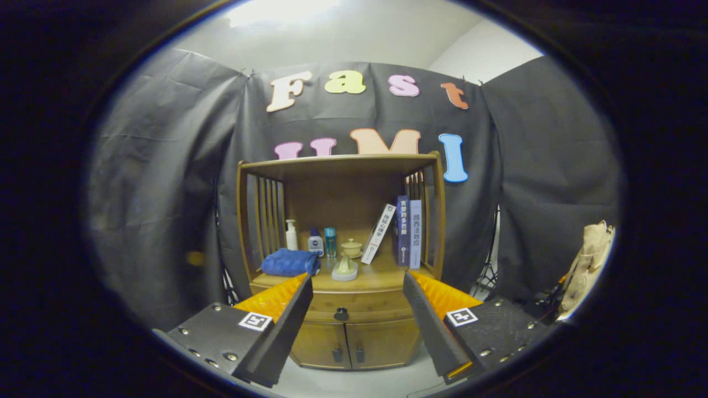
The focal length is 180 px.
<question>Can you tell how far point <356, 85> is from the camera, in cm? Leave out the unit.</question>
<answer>82.5</answer>
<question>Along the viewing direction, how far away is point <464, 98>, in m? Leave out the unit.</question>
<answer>0.864</answer>
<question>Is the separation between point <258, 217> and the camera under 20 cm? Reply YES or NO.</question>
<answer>NO</answer>
